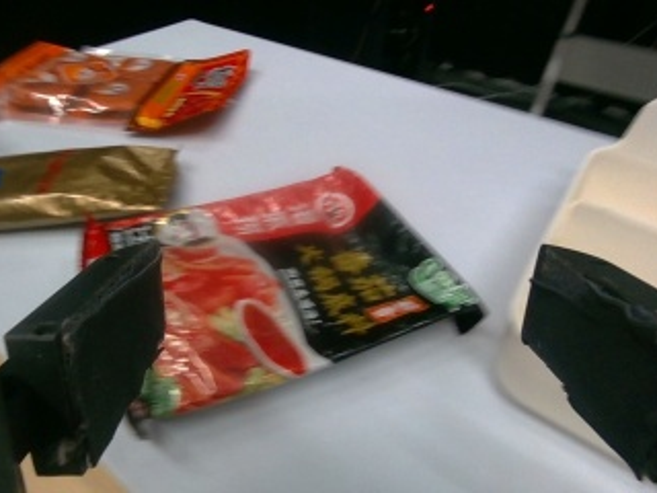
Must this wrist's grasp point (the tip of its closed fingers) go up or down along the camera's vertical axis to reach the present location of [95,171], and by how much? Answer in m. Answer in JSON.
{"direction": "up", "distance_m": 0.062}

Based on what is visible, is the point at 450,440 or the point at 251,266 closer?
the point at 450,440

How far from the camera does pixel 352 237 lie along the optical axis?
305mm

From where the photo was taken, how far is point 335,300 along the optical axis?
25.7 centimetres

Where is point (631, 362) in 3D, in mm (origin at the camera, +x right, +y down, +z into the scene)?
(44, 17, 68)

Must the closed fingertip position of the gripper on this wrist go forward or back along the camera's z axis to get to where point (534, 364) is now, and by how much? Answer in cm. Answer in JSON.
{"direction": "forward", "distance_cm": 9.4}

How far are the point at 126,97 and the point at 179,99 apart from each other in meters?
0.053

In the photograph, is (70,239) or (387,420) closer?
(387,420)

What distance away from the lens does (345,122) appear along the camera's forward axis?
1.515ft

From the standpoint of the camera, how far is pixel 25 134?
0.406 metres

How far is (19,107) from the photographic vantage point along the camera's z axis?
0.430 m

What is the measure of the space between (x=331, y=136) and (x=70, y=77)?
11.39 inches

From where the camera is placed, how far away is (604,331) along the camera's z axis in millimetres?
72

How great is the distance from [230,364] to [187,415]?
39mm

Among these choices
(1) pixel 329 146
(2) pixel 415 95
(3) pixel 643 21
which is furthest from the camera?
(3) pixel 643 21

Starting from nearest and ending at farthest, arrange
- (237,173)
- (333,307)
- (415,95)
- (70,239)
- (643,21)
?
(333,307) → (70,239) → (237,173) → (415,95) → (643,21)

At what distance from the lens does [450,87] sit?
2.109 m

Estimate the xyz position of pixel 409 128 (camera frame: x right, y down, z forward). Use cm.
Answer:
(8.1, -12.0, 45.9)

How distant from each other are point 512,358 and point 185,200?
254mm

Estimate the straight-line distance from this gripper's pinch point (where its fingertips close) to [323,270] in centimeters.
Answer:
16.2

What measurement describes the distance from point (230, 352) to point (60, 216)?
18.2cm

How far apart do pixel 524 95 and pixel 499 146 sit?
1.873 metres

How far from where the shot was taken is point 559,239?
0.282 meters

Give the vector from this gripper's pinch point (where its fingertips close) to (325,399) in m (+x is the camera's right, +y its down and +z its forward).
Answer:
(-0.003, 0.072, 0.118)

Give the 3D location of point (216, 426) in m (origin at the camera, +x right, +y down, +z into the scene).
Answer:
(-0.055, 0.088, 0.215)

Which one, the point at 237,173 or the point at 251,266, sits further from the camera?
the point at 237,173

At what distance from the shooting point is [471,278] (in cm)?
30.4
